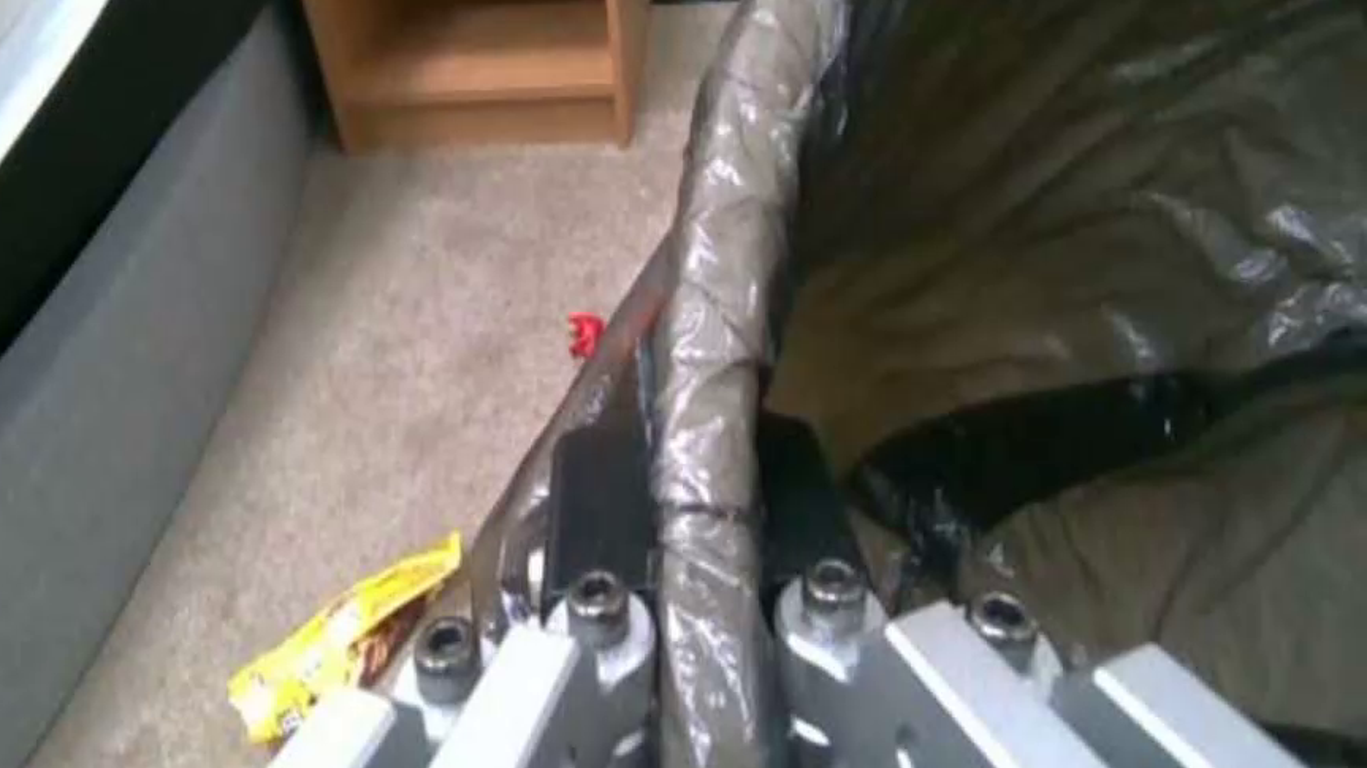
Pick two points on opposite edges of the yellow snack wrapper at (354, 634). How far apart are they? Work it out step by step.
Real size ≈ 6.0 cm
Edges: (330, 603), (379, 668)
Apparent size = sqrt((379 - 330)^2 + (668 - 603)^2) = 81 px
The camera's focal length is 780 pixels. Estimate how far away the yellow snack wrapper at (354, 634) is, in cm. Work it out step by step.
Depth = focal length * real size / apparent size = 780 * 6.0 / 81 = 57.8 cm
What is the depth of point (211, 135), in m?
0.771
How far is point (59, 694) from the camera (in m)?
0.597
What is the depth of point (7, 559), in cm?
54.9
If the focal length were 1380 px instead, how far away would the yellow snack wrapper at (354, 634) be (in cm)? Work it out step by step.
Depth = focal length * real size / apparent size = 1380 * 6.0 / 81 = 102.2 cm
